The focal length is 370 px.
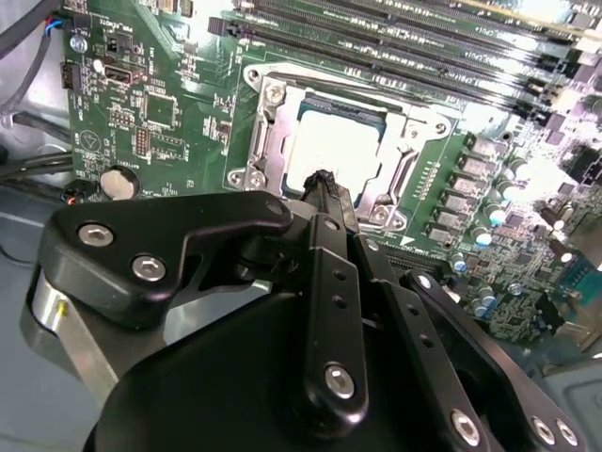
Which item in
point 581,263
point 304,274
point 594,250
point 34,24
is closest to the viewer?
point 304,274

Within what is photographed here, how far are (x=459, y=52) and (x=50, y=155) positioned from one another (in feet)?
0.778

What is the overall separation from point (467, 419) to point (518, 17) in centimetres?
16.3

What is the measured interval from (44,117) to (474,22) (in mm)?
240

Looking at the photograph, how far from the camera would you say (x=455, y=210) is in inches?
7.80

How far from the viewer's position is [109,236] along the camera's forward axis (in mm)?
75

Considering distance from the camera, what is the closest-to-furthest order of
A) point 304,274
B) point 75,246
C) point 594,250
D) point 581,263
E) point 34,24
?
point 75,246 → point 304,274 → point 34,24 → point 594,250 → point 581,263

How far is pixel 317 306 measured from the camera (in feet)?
0.260

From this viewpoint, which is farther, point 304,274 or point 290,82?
point 290,82

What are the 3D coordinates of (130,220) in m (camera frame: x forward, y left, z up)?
(0.082, 0.038, 0.000)

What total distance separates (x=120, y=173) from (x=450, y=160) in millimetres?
180

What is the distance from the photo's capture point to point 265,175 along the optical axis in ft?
0.656

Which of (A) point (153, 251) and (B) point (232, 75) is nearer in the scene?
(A) point (153, 251)

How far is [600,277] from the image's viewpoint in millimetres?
202

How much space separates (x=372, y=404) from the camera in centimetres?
7.2

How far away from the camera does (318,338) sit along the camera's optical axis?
0.071 m

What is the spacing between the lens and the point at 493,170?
19.0 centimetres

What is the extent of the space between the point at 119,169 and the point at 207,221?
14.6 cm

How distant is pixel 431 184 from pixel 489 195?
32 mm

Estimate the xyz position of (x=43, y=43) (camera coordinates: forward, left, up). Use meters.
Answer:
(0.158, 0.110, 0.077)

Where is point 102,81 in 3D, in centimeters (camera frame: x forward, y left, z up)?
(19.2, 10.2, 7.4)

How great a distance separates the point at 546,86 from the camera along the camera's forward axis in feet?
0.518

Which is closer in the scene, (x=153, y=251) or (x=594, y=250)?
(x=153, y=251)
